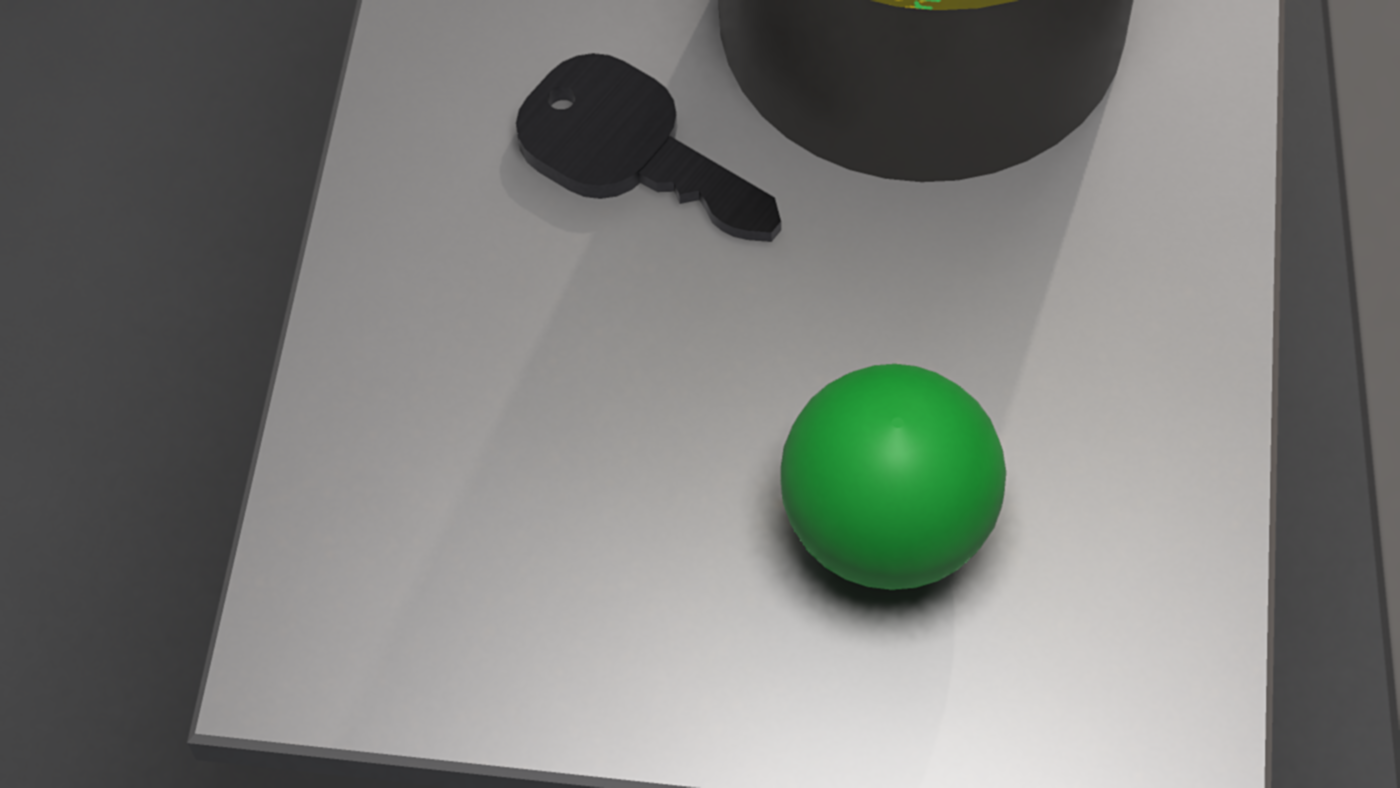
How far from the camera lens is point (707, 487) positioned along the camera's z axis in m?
0.350

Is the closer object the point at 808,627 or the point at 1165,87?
the point at 808,627

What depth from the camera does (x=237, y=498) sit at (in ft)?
1.666

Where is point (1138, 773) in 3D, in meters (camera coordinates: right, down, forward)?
(0.055, 0.048, 0.329)

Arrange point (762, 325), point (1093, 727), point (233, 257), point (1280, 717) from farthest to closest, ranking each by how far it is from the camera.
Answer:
point (233, 257) > point (1280, 717) > point (762, 325) > point (1093, 727)

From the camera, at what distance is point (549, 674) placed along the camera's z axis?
33.7 cm

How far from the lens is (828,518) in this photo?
1.062 feet

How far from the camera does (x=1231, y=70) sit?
38.1cm

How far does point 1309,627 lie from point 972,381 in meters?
0.160

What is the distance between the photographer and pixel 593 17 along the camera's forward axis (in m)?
0.388

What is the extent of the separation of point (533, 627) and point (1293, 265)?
0.791 ft

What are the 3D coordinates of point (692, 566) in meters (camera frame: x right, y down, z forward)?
(-0.001, 0.023, 0.344)

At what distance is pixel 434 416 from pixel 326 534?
2.2 centimetres

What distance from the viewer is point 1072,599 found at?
341 mm

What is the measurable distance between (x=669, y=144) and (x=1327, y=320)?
0.649ft

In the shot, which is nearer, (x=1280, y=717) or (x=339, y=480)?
(x=339, y=480)

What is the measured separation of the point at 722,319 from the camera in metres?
0.362
